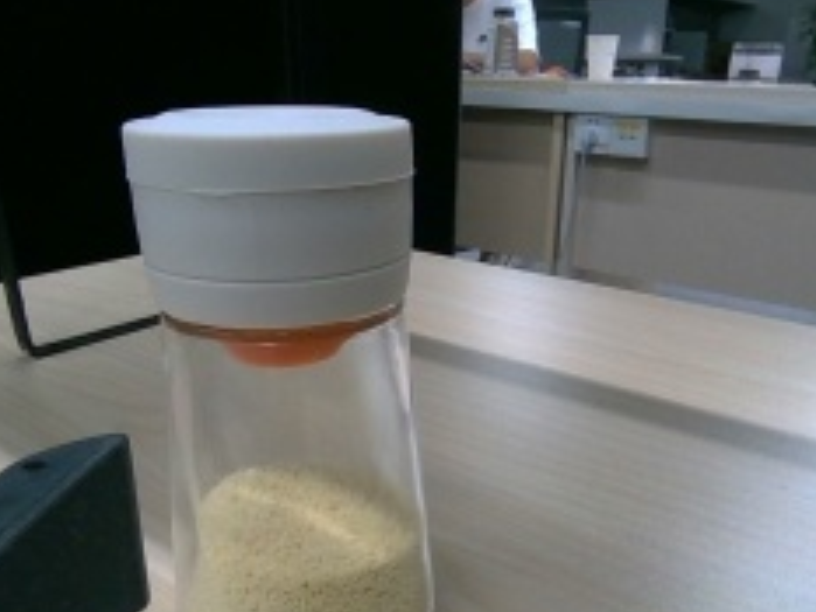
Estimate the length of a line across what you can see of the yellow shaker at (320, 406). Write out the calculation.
Real size ≈ 5.0 cm
Edge pixels: (171, 414), (413, 402)
Size in the image = √((413 − 171)² + (414 − 402)²) = 242 px
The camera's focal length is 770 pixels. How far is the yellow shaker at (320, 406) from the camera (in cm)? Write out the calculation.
Distance = focal length × real size / size in the image = 770 × 5.0 / 242 = 15.9 cm
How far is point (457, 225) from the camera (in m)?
2.10
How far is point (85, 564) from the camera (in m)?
0.08
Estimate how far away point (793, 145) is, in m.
1.49
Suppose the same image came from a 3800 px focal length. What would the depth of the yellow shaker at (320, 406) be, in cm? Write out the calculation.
Distance = focal length × real size / size in the image = 3800 × 5.0 / 242 = 78.5 cm
